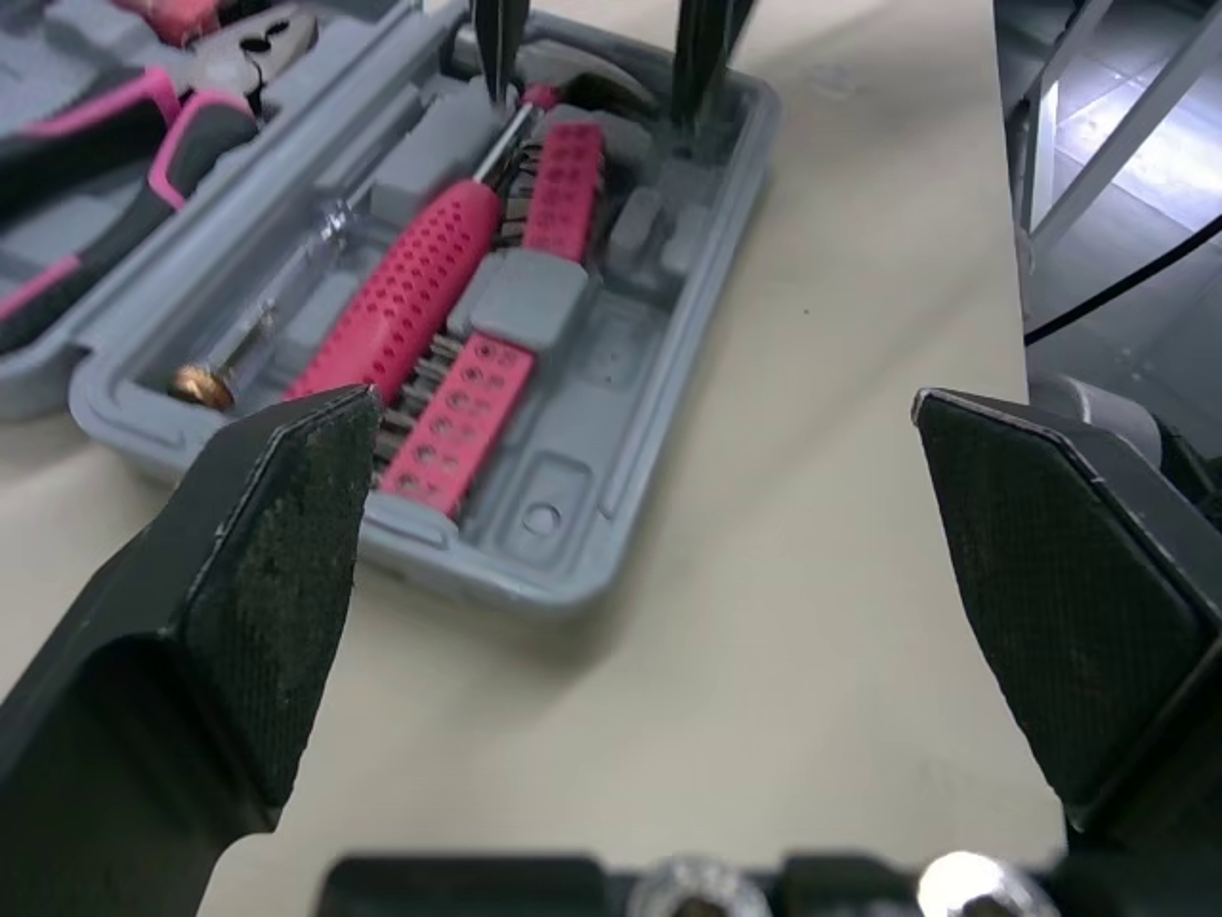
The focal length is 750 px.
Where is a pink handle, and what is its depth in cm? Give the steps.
Position in the image: (384, 333)
Edge pixels: (369, 279), (437, 328)
Size in the image = sqrt((437 - 369)^2 + (328 - 279)^2) = 84 px
Real size: about 1.9 cm
Distance from the camera = focal length * real size / size in the image = 750 * 1.9 / 84 = 17.0 cm
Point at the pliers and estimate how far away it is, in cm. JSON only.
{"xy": [188, 115], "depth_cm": 19.8}
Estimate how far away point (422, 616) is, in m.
0.14
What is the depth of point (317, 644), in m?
0.08
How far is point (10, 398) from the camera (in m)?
0.15
